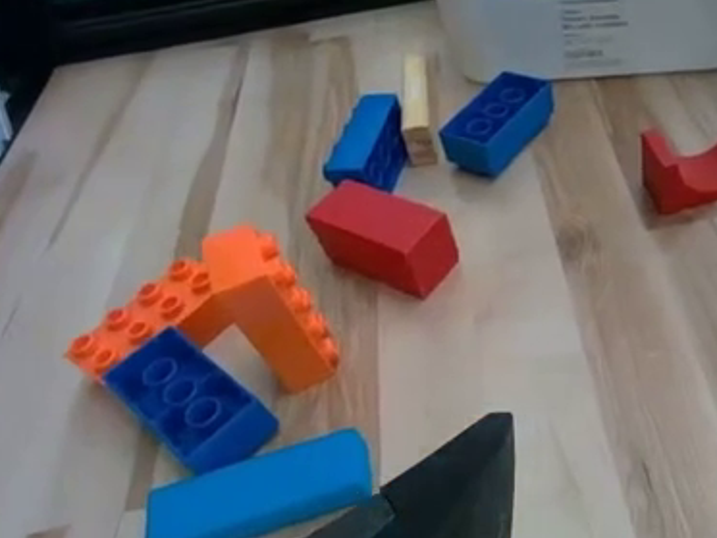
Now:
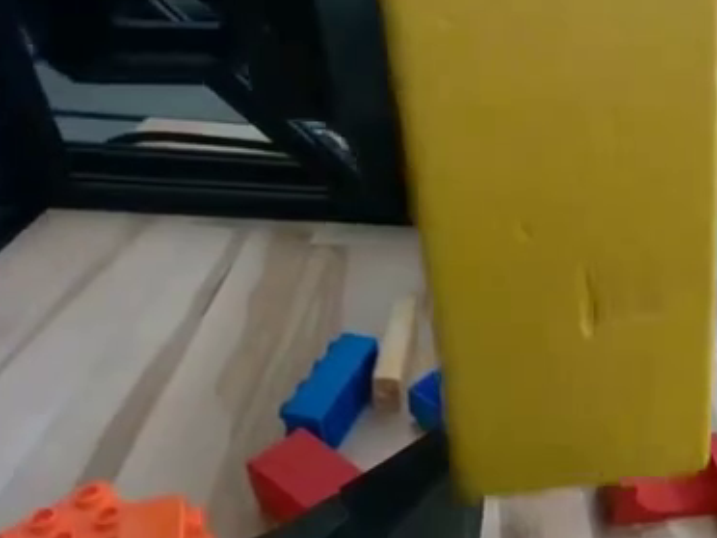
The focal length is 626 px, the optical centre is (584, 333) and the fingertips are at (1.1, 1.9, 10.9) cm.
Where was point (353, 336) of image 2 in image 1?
[373, 96]
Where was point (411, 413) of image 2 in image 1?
[449, 160]
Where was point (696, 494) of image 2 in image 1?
out of view
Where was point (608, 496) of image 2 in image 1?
[652, 184]
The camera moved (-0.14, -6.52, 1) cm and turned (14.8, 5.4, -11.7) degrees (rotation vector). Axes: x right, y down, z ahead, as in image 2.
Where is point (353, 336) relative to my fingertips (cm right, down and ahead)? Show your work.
In image 1: (373, 96)
Lens distortion: small
With the camera's turn undone = (373, 96) rotated by (-14.8, -5.4, 11.7) degrees = (358, 221)
Shift in y = 221 - 336 = -115 px
Pixels from centre = 221 - 333 = -112 px
Depth = (focal length · move down - pixels from centre · move ahead) / shift = (626 · (-6.52) - (-112) · 1) / (-115) = (-4081.52 - (-112)) / (-115) = -3969.52 / (-115) = 34.5 cm
Right of the camera = (x - centre x) · depth / focal length = (353 - 584) · 34.5 / 626 = -12.7 cm
Down from the camera = (y - centre y) · depth / focal length = (336 - 333) · 34.5 / 626 = 0.2 cm
Offset = (right, down, depth) - fingertips = (-12.7, 0.2, 34.5) - (1.1, 1.9, 10.9) = (-13.8, -1.7, 23.6) cm
Is that point where the fingertips would close? no
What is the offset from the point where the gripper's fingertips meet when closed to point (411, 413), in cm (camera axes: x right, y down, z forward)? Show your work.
In image 1: (449, 160)
Lens distortion: small
With the camera's turn undone = (449, 160) rotated by (-14.8, -5.4, 11.7) degrees = (414, 294)
Shift in y = 294 - 413 = -119 px
Pixels from centre = 294 - 333 = -39 px
Depth = (focal length · move down - pixels from centre · move ahead) / shift = (626 · (-6.52) - (-39) · 1) / (-119) = (-4081.52 - (-39)) / (-119) = -4042.52 / (-119) = 34.0 cm
Right of the camera = (x - centre x) · depth / focal length = (411 - 584) · 34.0 / 626 = -9.4 cm
Down from the camera = (y - centre y) · depth / focal length = (413 - 333) · 34.0 / 626 = 4.3 cm
Offset = (right, down, depth) - fingertips = (-9.4, 4.3, 34.0) - (1.1, 1.9, 10.9) = (-10.5, 2.4, 23.1) cm
Is that point where the fingertips would close? no
